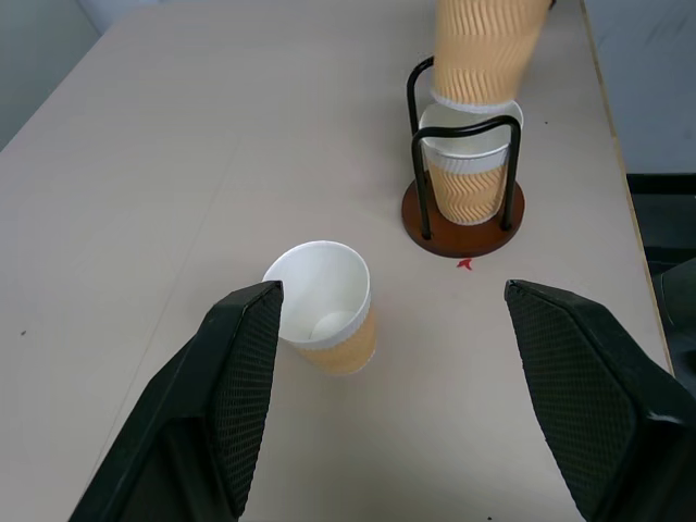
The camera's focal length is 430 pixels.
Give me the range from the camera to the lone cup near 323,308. 314 mm
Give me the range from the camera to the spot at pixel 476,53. 242 mm
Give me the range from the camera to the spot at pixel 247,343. 77 mm
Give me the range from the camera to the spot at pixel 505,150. 287 mm
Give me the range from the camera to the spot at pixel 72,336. 374 mm
